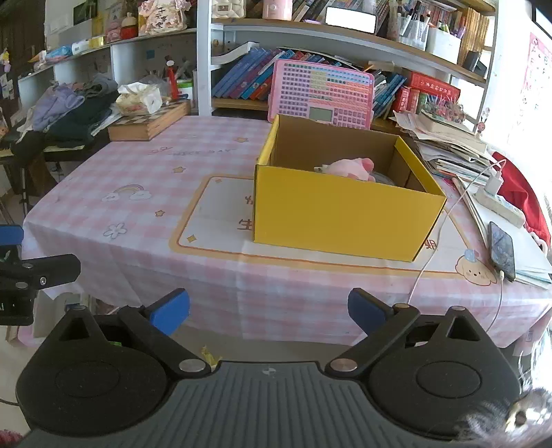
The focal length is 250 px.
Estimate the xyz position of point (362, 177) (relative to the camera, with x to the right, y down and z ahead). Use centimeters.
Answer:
(13.4, -7.3, 33.9)

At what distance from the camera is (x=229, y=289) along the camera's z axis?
12.93 inches

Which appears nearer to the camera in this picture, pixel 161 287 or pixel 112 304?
pixel 161 287

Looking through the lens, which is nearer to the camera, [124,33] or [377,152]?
[377,152]

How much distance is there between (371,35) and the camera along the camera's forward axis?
21.14 inches

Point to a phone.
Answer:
(502, 250)

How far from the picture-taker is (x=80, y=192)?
420mm

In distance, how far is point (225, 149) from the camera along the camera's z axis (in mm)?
570

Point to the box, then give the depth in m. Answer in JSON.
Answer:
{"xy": [338, 214], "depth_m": 0.298}

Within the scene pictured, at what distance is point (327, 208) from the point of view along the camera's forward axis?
295 millimetres

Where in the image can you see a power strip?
[500, 203]

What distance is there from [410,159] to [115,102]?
86.2 centimetres

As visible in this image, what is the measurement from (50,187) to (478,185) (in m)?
1.33

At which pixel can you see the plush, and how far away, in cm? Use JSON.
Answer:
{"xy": [350, 165], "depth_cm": 34.2}

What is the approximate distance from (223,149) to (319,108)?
340 millimetres

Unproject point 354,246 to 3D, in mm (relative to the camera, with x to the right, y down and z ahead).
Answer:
(116, 22, 329)

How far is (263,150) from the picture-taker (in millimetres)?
303

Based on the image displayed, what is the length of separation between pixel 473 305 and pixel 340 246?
24.2cm

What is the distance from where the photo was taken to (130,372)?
0.05m

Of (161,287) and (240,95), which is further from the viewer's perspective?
(240,95)

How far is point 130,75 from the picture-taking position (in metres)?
0.84
